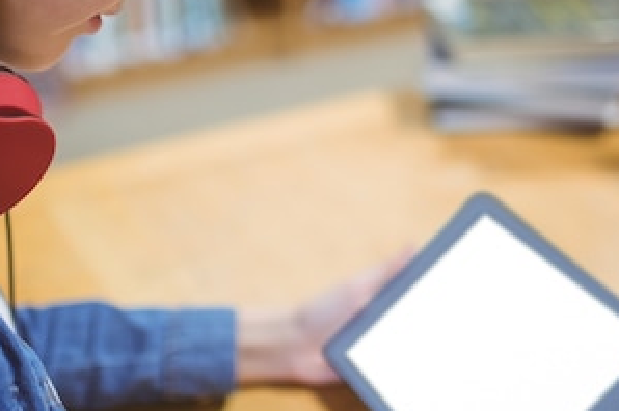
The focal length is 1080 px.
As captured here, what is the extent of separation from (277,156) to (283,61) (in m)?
2.08

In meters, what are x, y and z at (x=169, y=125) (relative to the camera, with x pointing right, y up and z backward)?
(-0.39, 0.22, -3.01)

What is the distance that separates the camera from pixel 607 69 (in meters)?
1.28

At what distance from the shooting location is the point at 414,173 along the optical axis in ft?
3.98

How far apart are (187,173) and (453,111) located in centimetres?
33

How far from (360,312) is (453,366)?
0.10 metres

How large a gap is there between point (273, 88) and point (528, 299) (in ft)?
7.96

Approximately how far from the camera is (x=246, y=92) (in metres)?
3.19

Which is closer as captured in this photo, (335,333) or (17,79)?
(17,79)

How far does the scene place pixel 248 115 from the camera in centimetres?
308

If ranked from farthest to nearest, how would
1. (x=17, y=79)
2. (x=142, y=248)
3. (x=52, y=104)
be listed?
(x=52, y=104) > (x=142, y=248) > (x=17, y=79)

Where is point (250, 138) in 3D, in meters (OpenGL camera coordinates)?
(-0.07, 0.08, -1.31)

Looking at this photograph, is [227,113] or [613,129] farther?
[227,113]

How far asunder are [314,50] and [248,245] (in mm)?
2323

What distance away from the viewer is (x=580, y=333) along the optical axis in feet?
2.66

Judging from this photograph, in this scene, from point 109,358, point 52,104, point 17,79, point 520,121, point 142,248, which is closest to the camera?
point 17,79

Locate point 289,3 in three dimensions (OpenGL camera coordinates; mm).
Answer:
(-60, 622, -3291)

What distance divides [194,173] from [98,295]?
0.25 meters

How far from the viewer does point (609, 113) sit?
1278 millimetres

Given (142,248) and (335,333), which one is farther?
(142,248)

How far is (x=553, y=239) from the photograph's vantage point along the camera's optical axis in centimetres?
107

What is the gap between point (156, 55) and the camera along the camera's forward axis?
3.17 m

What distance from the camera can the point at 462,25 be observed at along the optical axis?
1.34 metres
